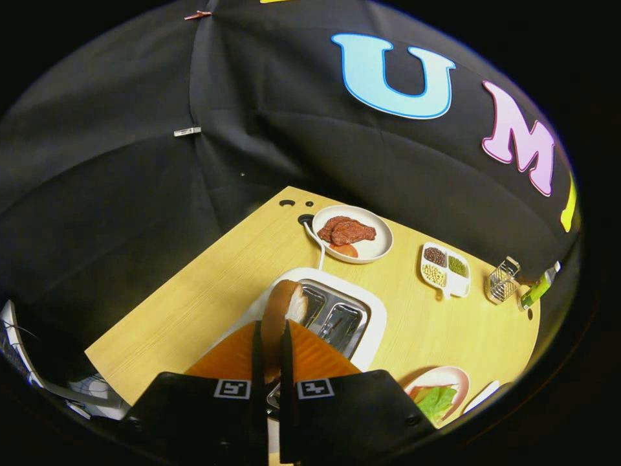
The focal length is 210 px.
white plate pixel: (380, 249)
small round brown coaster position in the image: not in the image
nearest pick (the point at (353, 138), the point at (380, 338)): point at (380, 338)
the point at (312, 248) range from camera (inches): 19.2
